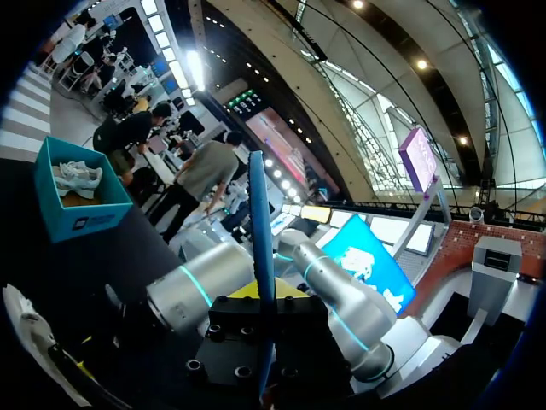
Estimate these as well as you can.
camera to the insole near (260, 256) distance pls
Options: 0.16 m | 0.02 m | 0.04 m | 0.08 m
0.08 m
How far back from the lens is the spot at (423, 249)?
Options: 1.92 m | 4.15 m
1.92 m
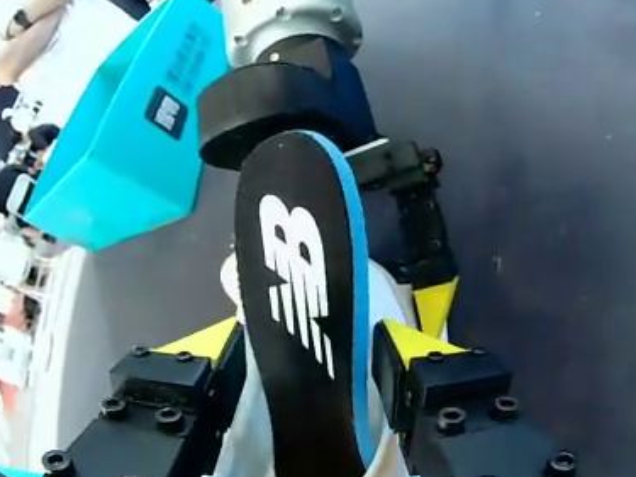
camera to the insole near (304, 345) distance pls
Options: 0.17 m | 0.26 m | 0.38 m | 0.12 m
0.12 m
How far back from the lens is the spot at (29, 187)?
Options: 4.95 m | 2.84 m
2.84 m
